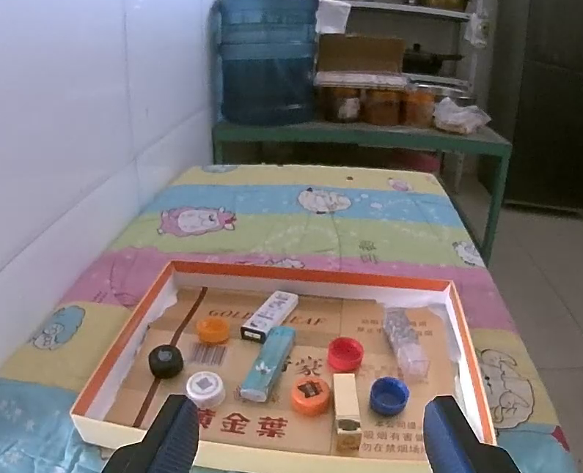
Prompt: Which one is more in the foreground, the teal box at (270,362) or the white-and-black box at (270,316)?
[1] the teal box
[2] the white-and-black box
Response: [1] the teal box

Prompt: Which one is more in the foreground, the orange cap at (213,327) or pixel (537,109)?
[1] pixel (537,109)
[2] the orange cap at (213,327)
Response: [2] the orange cap at (213,327)

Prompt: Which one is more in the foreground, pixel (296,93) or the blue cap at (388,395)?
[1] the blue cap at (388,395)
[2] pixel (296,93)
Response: [1] the blue cap at (388,395)

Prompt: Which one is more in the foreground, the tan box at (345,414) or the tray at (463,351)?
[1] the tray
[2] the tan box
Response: [2] the tan box

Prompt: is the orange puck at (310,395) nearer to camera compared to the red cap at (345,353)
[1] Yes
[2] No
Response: [1] Yes

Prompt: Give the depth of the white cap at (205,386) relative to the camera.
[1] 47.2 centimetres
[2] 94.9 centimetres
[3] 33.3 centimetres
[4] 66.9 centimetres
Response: [3] 33.3 centimetres

